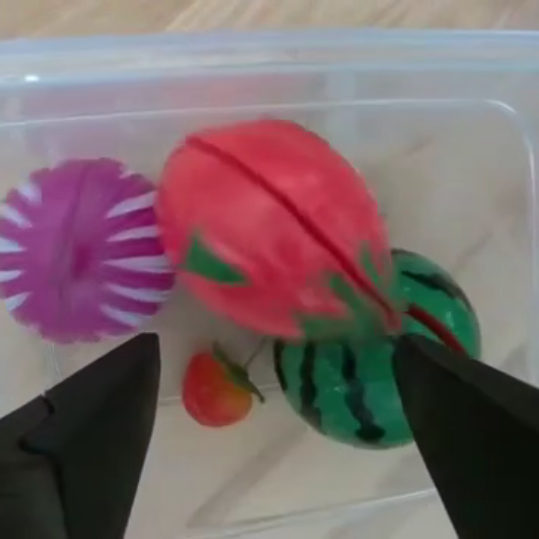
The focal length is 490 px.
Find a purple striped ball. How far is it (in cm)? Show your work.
Pixel: (81, 271)
Edges: (56, 166), (96, 338)
Apparent size = √((96 − 56)² + (338 − 166)²) = 177 px
Actual size ≈ 5.4 cm
Depth = focal length × actual size ÷ apparent size = 490 × 5.4 ÷ 177 = 14.9 cm
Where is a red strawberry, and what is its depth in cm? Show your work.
Pixel: (222, 390)
Edges: (194, 355), (237, 422)
Apparent size = √((237 − 194)² + (422 − 355)²) = 80 px
Actual size ≈ 2.8 cm
Depth = focal length × actual size ÷ apparent size = 490 × 2.8 ÷ 80 = 17.1 cm
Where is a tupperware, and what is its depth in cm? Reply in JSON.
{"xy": [464, 114], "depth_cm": 18.9}
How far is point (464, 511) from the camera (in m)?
0.081
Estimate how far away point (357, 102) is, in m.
0.181
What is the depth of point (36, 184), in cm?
14.4
